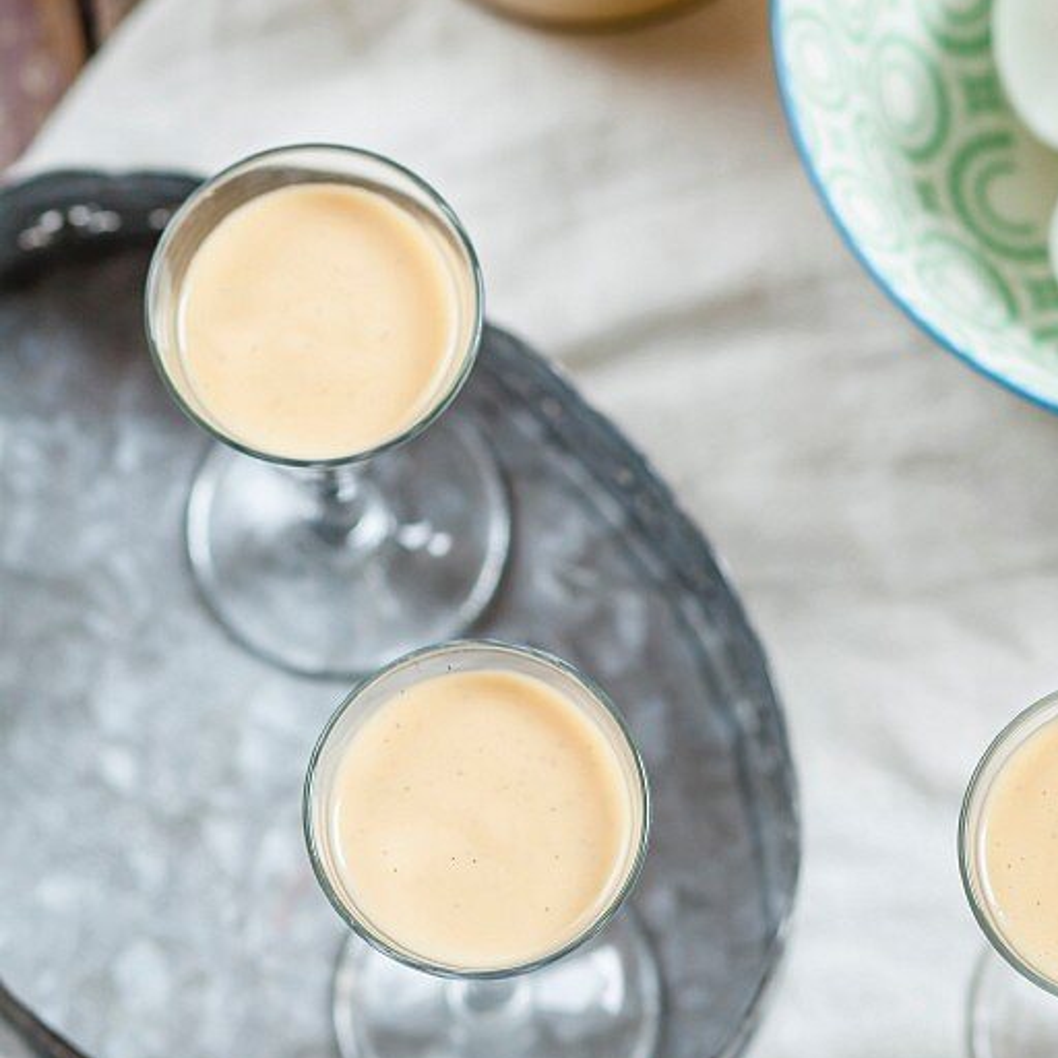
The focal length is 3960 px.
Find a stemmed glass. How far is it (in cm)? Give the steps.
Location: (337, 507)
Opposite edges: (296, 147), (368, 670)
Apparent size = sqrt((368 - 296)^2 + (670 - 147)^2) = 528 px
True size ≈ 9.2 cm
Distance from the camera = focal length * true size / apparent size = 3960 * 9.2 / 528 = 69.0 cm
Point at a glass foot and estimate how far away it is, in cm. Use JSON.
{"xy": [501, 1048], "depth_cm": 67.0}
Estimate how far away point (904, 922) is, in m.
0.680
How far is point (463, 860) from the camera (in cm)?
64.7
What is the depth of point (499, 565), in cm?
68.8
